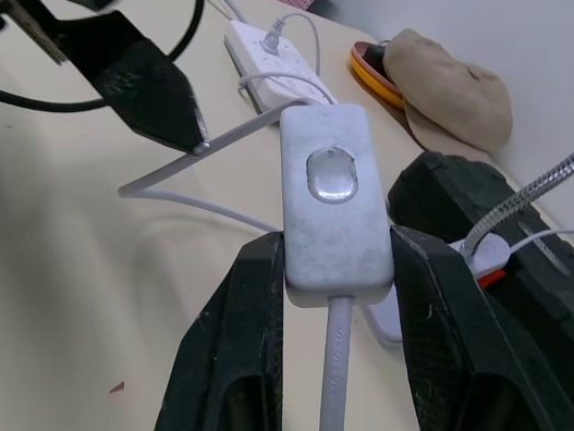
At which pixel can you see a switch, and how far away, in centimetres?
(328, 199), 10.0 centimeters
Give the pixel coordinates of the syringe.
No syringe visible.
